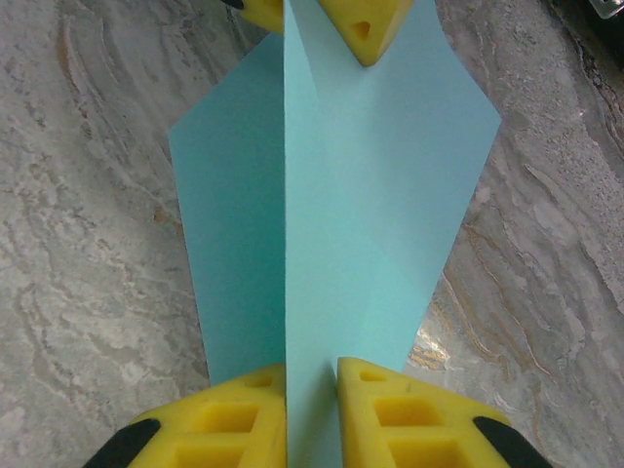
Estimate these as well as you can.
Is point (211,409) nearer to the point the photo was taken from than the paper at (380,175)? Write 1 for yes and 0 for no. 1
